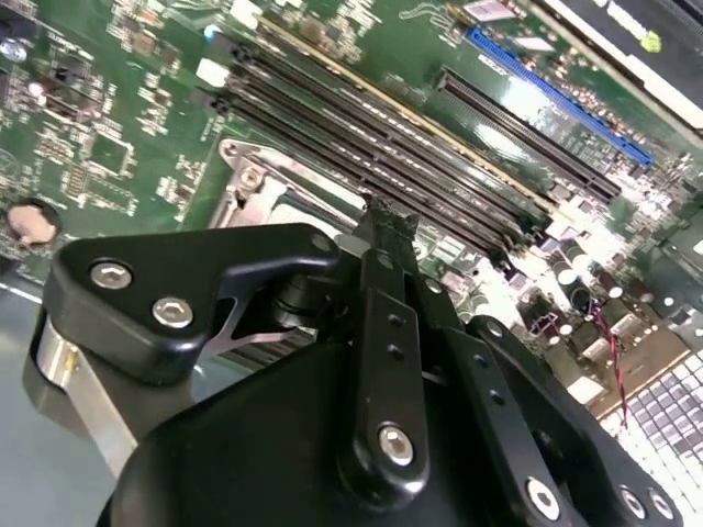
I need to know: is the surface at 494,170 nearer the camera than the surface at 604,382 is? Return a boolean. Answer: True
How far is the surface at 380,163 located from the surface at 660,335? Answer in centimetres. Answer: 15.3
What distance is the surface at 470,163 from the camera at? Answer in centimetres. Answer: 18.0
In terms of distance to the camera, which is greater: the surface at 550,203 or the surface at 102,392? Answer: surface at 550,203
What's the depth of the surface at 380,163 in this frame? Answer in centimetres. Answer: 18.1
Are the camera and the surface at 660,335 less than 10 centimeters apart? Return a boolean. Answer: False
